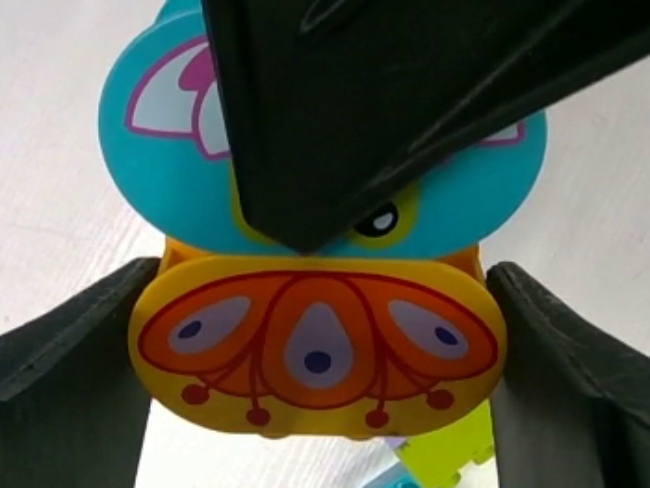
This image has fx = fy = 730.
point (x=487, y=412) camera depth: 25.5cm
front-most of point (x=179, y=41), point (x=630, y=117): point (x=179, y=41)
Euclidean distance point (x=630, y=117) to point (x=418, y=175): 21.8cm
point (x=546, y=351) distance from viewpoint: 9.7cm
